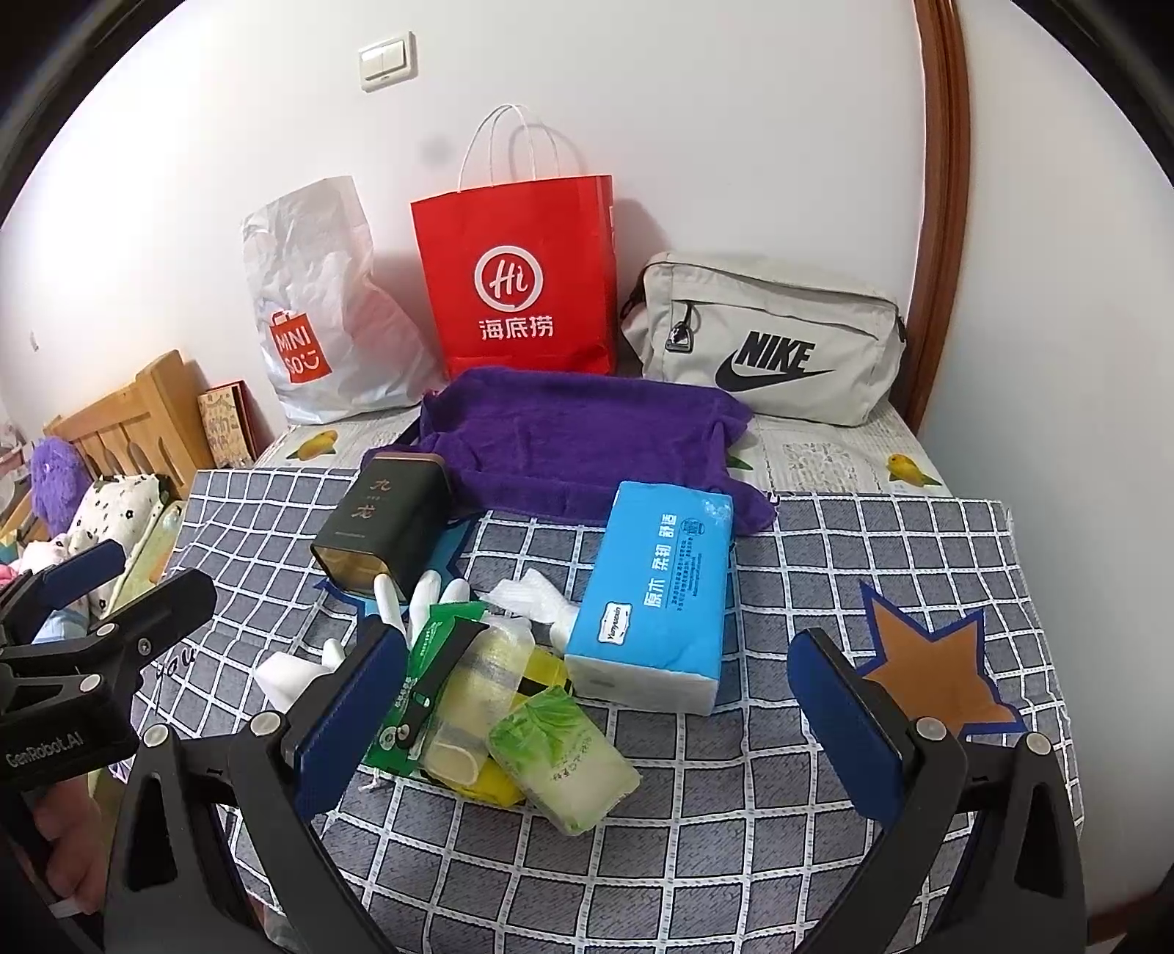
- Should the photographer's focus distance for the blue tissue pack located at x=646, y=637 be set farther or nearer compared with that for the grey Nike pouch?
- Nearer.
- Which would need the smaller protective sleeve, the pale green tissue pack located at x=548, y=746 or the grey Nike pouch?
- The pale green tissue pack.
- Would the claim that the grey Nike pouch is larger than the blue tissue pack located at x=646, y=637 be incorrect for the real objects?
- No.
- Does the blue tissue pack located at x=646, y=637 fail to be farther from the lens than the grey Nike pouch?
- Yes.
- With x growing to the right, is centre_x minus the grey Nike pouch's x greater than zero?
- No.
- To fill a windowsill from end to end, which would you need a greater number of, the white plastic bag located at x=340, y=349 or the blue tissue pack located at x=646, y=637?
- The blue tissue pack.
